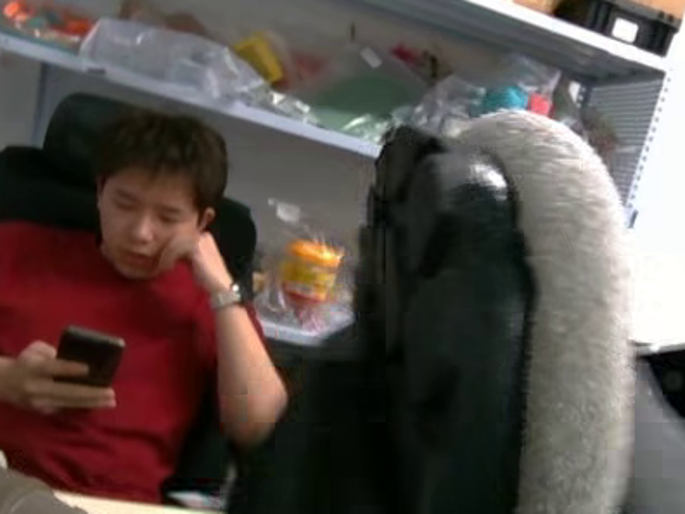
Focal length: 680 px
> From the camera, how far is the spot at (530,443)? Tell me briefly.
Roughly 5.8 cm.
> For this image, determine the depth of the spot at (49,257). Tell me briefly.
It's 103.4 cm away.
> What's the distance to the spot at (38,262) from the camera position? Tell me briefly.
102.8 cm.
